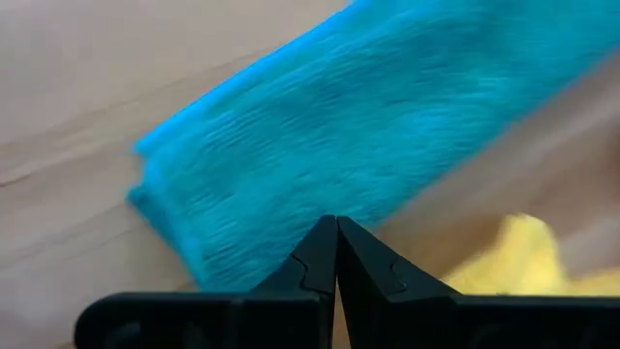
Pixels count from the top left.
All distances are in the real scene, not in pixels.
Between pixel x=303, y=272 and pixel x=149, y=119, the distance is 94 mm.
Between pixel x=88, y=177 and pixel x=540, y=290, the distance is 200 mm.
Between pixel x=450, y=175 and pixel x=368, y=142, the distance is 43 mm.
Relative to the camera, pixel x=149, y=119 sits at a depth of 122 mm.
